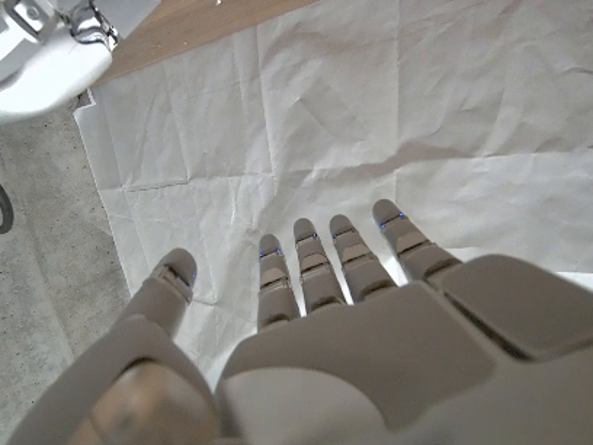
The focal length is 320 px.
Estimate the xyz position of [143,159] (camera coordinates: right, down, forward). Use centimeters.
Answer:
(-39.7, -14.9, 80.4)

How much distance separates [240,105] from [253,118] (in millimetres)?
39

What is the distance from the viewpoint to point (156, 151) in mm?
776

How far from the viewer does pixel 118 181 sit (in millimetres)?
878

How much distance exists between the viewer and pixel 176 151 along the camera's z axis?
742 mm

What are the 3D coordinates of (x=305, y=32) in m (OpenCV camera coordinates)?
(0.013, -0.283, 0.533)

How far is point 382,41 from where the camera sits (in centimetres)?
48.1

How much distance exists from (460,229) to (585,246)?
121 mm

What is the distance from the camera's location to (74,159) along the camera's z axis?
2.915 feet

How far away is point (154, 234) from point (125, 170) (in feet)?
0.584

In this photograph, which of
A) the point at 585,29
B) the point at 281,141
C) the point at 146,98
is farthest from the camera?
the point at 146,98

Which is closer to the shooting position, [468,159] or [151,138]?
[468,159]

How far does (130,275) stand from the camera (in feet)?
3.198

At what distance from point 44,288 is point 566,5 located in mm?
1128

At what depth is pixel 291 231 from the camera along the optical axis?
59.8 centimetres

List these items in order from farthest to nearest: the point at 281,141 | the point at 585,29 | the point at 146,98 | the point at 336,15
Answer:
the point at 146,98 > the point at 281,141 > the point at 336,15 > the point at 585,29

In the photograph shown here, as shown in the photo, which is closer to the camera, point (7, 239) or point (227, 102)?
point (227, 102)

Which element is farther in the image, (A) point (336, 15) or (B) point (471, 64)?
(A) point (336, 15)

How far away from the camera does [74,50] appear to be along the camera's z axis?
0.596 ft

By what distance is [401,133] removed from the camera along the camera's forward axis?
0.475m

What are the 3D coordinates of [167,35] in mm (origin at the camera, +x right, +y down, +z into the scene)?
(-221, -292, 539)

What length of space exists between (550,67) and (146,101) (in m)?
0.740

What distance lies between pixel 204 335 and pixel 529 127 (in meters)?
0.802
